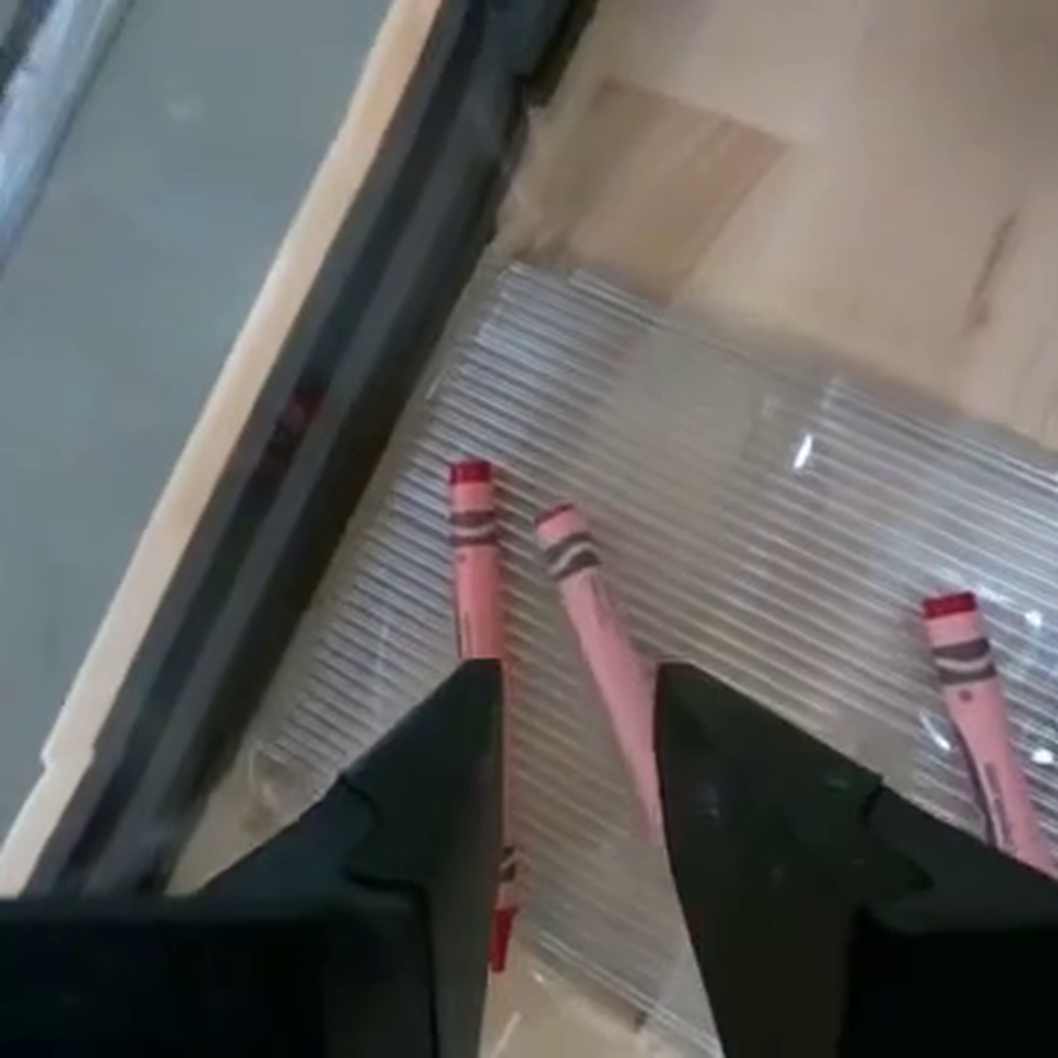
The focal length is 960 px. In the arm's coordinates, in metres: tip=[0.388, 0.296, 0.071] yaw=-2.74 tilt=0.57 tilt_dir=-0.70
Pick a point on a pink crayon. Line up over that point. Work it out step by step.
Pink crayon: at (583, 636)
Where the gripper would land: (661, 696)
Gap right in the picture ≈ -0.015 m
Gap up in the picture ≈ 0.012 m
Picture right, in the arm's axes = (cos(yaw), sin(yaw)) = (cos(-2.74), sin(-2.74)) = (-0.920, -0.391)
Picture up, in the arm's axes = (-sin(yaw), cos(yaw)) = (0.391, -0.920)
Move = gap right · picture right + gap up · picture up = -0.015 · (-0.920, -0.391) + 0.012 · (0.391, -0.920) = (0.018, -0.005) m
Goal = tip + move = (0.388, 0.296) + (0.018, -0.005) = (0.406, 0.291) m
Distance to move = √(0.018² + (-0.005)²) = 0.019 m
Already lined up (within 0.02 m)? 0.019 < 0.02, so yes
